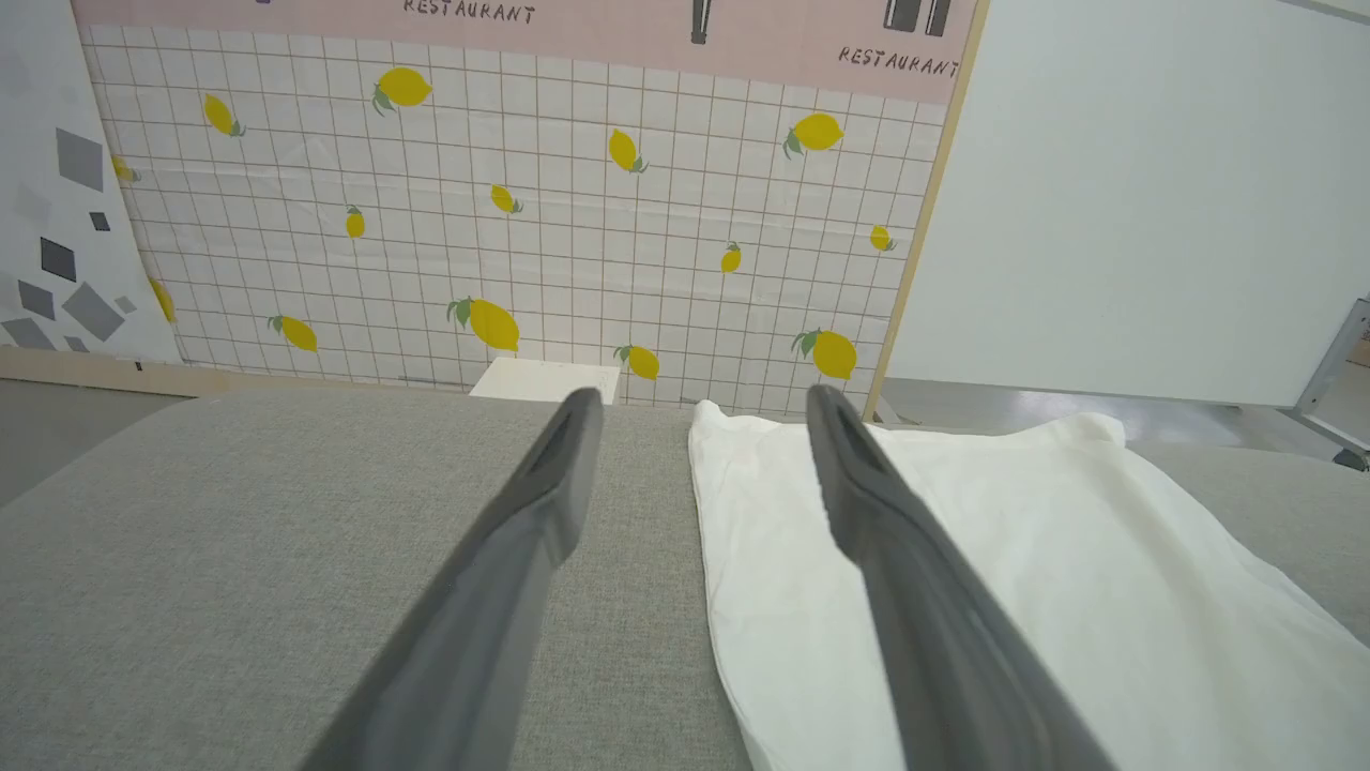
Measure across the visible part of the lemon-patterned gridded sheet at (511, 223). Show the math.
Real size: about 125.8 cm
Endpoints: (124, 189), (906, 258)
Size in pixels = sqrt((906 - 124)^2 + (258 - 189)^2) = 785 px
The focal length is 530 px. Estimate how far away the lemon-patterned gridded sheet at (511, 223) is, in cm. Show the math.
Distance from the camera = focal length * real size / size in pixels = 530 * 125.8 / 785 = 84.9 cm
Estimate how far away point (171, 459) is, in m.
0.326
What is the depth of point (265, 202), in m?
0.810
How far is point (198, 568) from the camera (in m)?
0.249
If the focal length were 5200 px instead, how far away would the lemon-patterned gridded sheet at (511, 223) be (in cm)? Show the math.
Distance from the camera = focal length * real size / size in pixels = 5200 * 125.8 / 785 = 833.3 cm
